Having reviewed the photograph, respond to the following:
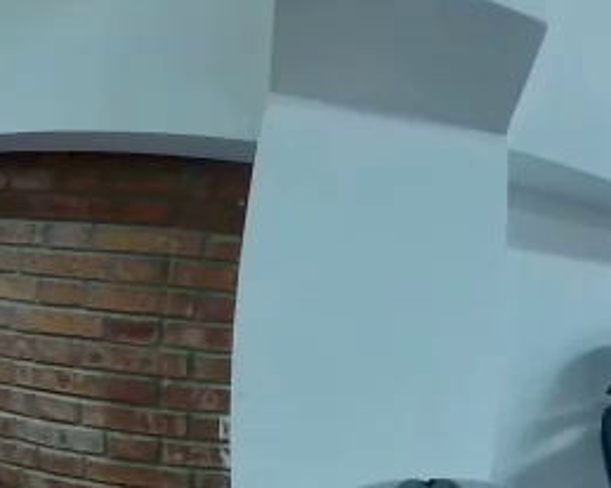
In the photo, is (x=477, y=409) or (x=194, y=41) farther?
(x=194, y=41)

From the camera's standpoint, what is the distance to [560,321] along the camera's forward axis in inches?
25.69

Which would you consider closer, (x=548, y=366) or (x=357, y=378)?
(x=357, y=378)

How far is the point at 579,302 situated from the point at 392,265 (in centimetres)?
53.2

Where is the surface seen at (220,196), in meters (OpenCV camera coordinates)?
(-0.167, -0.093, 0.740)

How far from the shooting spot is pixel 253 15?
66.4cm

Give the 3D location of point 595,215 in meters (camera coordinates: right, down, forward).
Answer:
(0.704, -0.101, 0.699)

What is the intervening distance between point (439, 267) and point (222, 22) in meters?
0.600

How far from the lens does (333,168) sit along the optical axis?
549 mm

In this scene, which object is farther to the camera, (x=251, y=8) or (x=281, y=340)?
(x=251, y=8)

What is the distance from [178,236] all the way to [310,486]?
51.2 cm

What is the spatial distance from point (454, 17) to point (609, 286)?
2.361 ft

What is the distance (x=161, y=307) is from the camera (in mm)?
703

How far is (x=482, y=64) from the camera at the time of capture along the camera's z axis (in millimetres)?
496

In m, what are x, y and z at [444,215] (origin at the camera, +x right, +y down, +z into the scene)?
(0.211, -0.049, 0.529)

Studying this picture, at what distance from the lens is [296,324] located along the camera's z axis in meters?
0.504

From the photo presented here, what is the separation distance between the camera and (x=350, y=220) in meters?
0.531

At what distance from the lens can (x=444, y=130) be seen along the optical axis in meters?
0.560

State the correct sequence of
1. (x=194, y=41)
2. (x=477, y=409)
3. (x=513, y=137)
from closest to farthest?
(x=477, y=409)
(x=513, y=137)
(x=194, y=41)

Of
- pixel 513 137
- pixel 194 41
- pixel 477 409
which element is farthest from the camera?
pixel 194 41

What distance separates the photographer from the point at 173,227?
0.732 meters

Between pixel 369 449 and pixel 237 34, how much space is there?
740 mm

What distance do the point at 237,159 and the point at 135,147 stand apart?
19.5 cm
